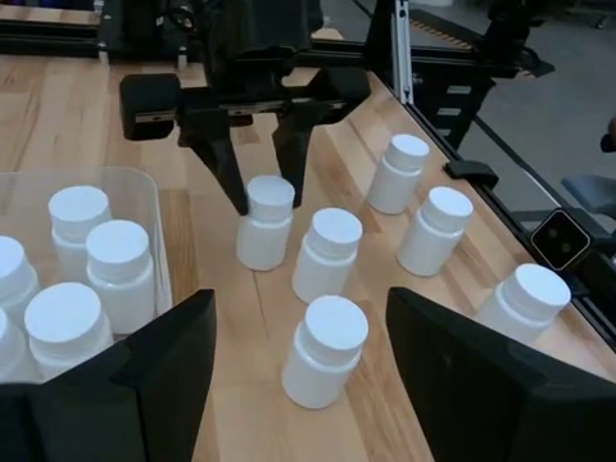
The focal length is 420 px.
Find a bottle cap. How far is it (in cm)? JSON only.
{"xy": [78, 203], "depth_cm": 26.2}
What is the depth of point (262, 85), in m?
0.30
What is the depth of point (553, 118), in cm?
273.6
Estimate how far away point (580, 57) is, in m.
3.80
